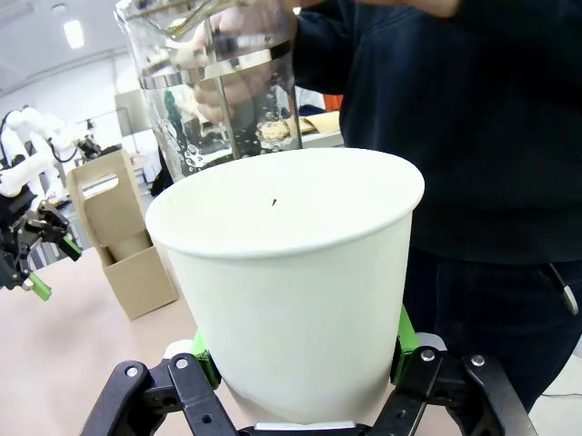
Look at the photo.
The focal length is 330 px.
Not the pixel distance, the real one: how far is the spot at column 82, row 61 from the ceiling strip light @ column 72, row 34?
around 1.9 meters
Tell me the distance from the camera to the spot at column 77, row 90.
around 4.8 meters
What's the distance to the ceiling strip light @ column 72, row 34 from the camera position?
around 3.1 meters
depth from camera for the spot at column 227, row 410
around 0.3 meters
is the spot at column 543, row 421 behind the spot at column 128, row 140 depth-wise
no
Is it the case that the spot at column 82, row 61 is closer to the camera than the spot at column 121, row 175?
no
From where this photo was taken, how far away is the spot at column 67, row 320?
around 0.4 meters
